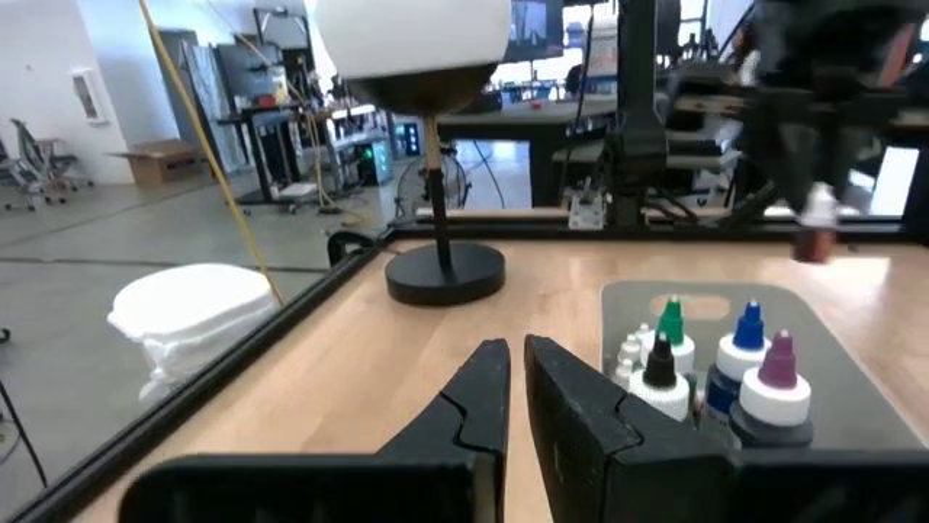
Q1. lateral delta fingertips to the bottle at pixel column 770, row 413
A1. 13 cm right

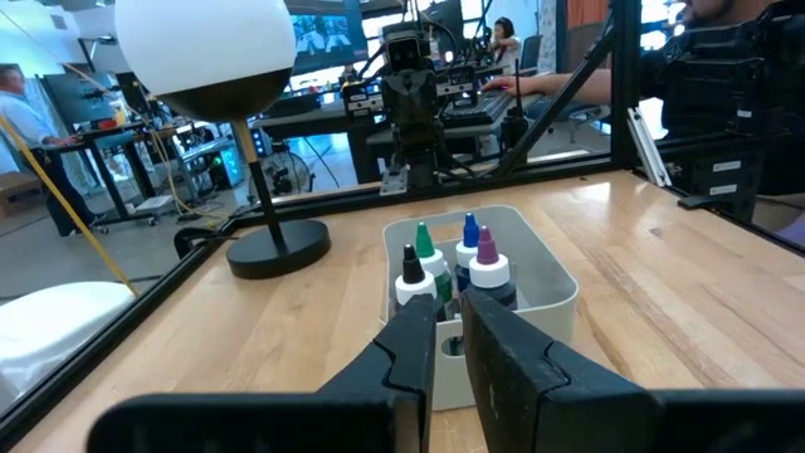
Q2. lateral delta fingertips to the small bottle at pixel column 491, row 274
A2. 5 cm right

